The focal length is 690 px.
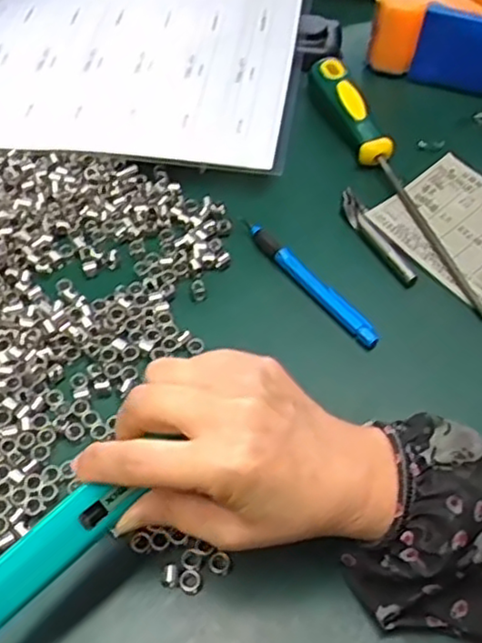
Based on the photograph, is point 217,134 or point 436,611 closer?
point 436,611

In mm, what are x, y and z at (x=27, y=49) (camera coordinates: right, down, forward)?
(-180, -229, 584)

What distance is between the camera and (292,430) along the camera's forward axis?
29.1 centimetres

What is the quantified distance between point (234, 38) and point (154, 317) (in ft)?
0.907

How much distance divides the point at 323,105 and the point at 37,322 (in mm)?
285

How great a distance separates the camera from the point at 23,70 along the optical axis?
0.567 metres

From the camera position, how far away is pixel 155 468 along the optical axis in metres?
0.266

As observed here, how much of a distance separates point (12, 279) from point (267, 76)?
0.835 ft

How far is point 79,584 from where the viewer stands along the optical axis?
344 mm

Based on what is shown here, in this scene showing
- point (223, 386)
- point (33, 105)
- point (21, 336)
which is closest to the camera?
point (223, 386)

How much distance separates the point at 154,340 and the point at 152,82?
23.4 centimetres

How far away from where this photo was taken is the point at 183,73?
55.7cm

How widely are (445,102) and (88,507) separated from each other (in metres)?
0.449

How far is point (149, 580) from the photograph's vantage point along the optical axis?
0.345m

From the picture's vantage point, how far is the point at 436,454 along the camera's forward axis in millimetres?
310

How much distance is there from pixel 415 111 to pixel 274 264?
22.1 cm

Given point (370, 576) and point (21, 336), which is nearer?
point (370, 576)

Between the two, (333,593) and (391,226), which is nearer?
(333,593)

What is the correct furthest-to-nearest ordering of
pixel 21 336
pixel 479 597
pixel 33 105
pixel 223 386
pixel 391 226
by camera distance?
pixel 33 105 > pixel 391 226 > pixel 21 336 > pixel 479 597 > pixel 223 386

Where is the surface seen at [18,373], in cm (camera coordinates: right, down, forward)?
(-13.4, 3.1, 41.0)

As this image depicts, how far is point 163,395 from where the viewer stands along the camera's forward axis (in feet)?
0.940

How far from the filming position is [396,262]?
46.9cm

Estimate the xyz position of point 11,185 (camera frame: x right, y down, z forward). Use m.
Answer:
(-0.163, -0.096, 0.488)
